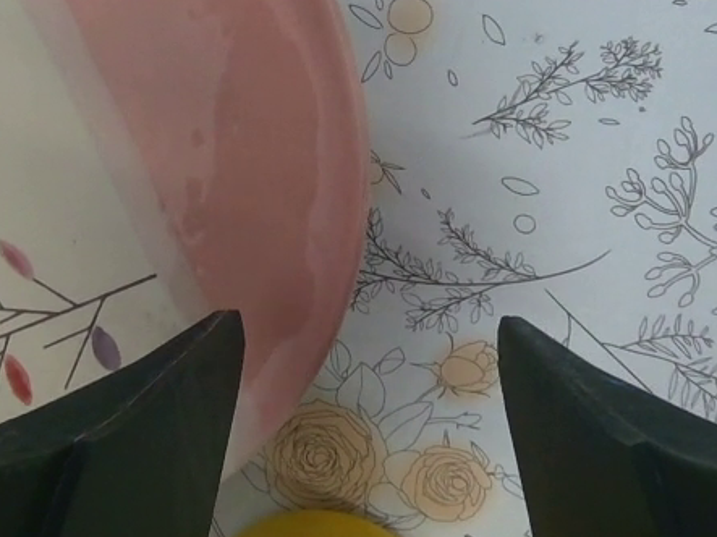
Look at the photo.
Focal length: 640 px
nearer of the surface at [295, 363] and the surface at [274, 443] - the surface at [295, 363]
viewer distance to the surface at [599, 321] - 19.1 cm
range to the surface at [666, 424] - 8.3 cm
